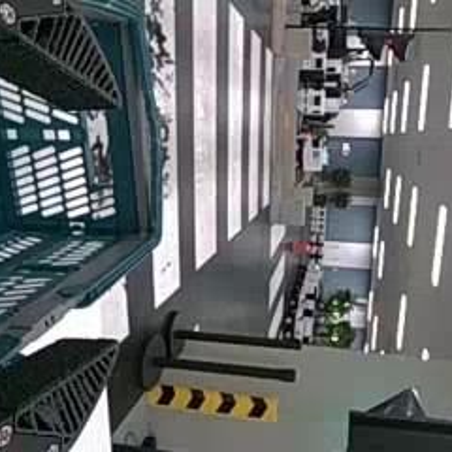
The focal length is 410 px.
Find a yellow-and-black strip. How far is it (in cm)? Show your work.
Location: (245, 407)
Edges: (149, 395), (278, 411)
Size in the image = √((278 - 149)² + (411 - 395)²) = 130 px
True size ≈ 78.9 cm
Depth = focal length · true size / size in the image = 410 · 78.9 / 130 = 248.8 cm
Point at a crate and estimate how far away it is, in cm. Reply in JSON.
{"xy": [40, 208], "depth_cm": 38.9}
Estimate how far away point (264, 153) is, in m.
5.766
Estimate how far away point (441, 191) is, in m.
6.338
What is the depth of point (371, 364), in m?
2.869
